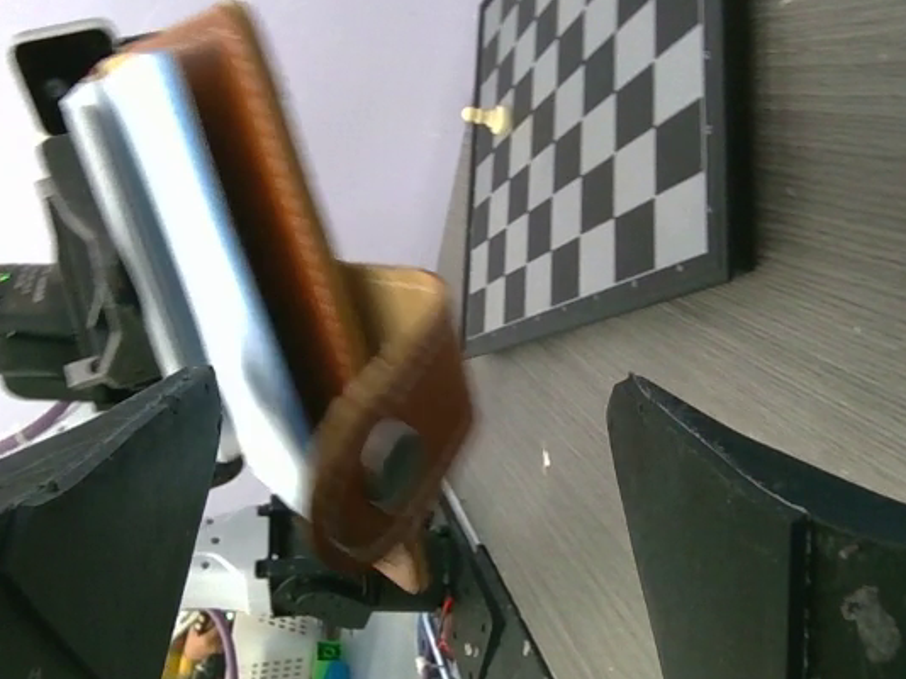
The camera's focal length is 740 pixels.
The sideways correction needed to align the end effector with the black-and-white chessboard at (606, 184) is 9.7 cm right.
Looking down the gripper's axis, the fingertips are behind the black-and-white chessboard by 21.3 cm.
